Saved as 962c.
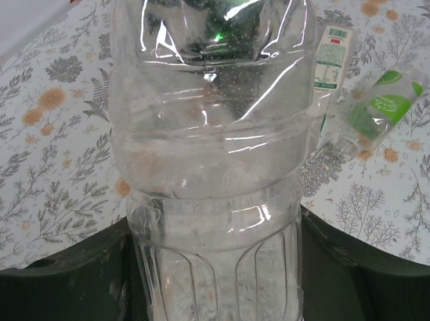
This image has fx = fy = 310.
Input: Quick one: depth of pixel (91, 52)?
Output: Approximately 532 mm.
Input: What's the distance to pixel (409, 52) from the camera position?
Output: Approximately 492 mm.
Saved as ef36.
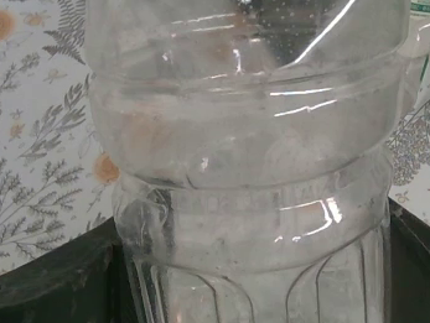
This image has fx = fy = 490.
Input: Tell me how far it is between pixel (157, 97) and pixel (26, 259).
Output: Approximately 352 mm.
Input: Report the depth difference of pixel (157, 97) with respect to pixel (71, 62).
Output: Approximately -374 mm.
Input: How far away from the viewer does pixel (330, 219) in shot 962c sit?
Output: Approximately 387 mm.
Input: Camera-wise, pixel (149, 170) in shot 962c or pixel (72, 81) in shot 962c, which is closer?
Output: Pixel (149, 170) in shot 962c.
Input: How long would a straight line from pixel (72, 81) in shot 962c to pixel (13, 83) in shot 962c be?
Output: Approximately 99 mm.
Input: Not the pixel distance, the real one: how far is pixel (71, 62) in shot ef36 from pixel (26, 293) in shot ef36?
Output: Approximately 429 mm.
